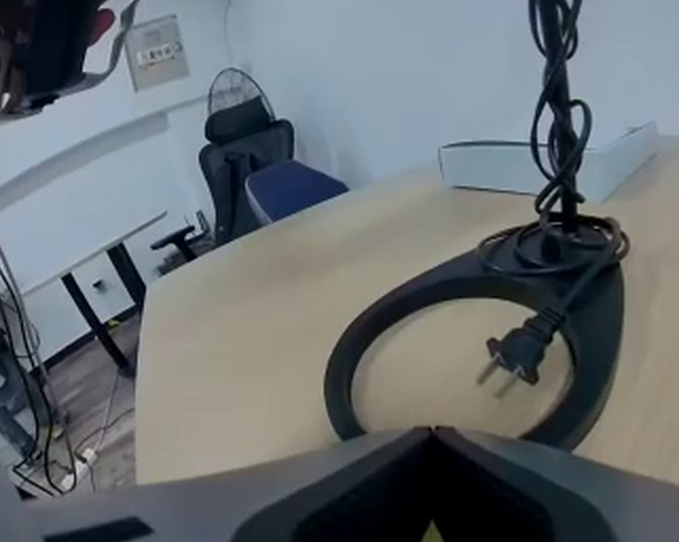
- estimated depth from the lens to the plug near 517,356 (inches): 5.2
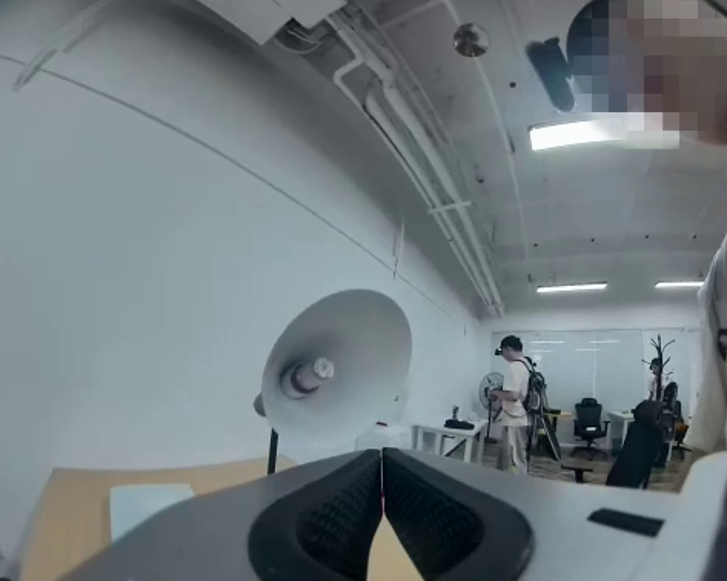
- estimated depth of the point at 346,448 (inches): 54.1
